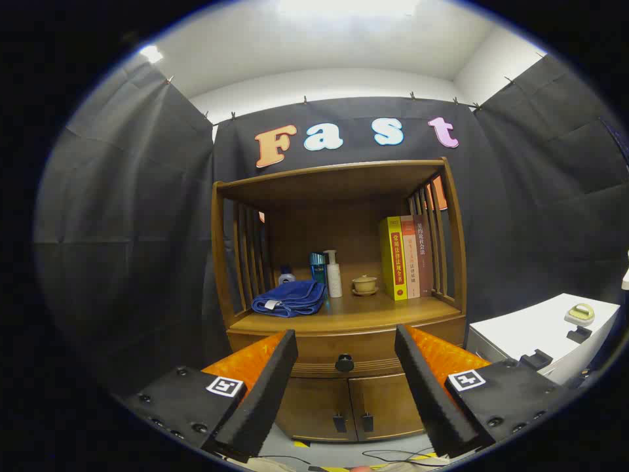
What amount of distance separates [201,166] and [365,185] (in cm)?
116.5

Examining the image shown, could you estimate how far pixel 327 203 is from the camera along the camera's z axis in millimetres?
819

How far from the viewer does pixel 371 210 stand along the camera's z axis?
81.7cm

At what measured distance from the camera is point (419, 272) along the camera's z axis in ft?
1.936

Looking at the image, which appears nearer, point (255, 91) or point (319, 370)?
point (319, 370)

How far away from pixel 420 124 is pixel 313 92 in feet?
3.178

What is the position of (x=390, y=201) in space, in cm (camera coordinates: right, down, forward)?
(30.3, -16.2, 80.7)

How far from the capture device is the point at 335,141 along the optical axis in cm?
127.9

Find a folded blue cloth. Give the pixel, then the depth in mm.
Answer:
[289,299], 586 mm

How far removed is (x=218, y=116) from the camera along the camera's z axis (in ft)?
5.006

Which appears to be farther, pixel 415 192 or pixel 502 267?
pixel 502 267

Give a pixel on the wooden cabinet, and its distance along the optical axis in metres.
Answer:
(338,393), 0.381 metres

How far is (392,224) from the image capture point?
2.038 feet

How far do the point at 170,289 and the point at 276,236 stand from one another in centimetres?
63.5

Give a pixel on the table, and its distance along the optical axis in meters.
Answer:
(371, 313), 0.515 meters

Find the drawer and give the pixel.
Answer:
(344, 357)

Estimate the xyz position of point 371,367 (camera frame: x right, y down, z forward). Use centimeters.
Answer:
(11.8, 35.0, 38.4)

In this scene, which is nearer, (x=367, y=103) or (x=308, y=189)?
(x=308, y=189)

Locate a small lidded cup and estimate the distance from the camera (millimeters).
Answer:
(364,284), 716 millimeters

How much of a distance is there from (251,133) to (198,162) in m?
0.496

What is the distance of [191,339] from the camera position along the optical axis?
2.761ft

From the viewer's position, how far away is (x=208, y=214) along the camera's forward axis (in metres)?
1.185
